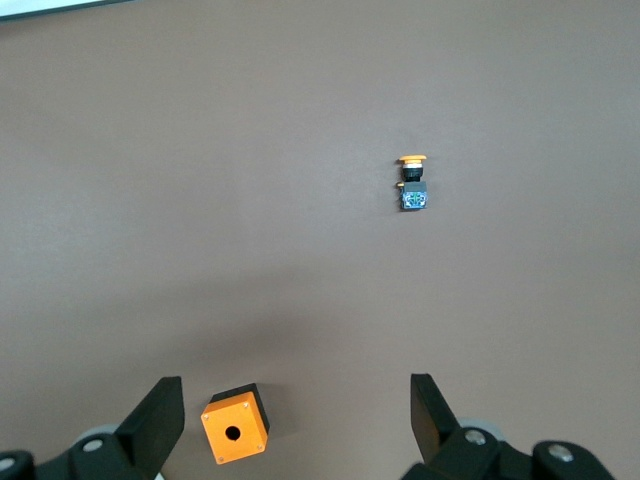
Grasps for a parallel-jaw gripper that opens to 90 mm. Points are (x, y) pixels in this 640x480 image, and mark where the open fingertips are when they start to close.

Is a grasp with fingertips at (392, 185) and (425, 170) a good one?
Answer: Yes

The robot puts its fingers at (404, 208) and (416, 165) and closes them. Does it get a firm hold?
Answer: No

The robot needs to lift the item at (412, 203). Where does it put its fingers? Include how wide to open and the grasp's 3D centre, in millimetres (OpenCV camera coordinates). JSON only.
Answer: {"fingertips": [[391, 184], [429, 183]], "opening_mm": 57, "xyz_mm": [131, -86, 576]}

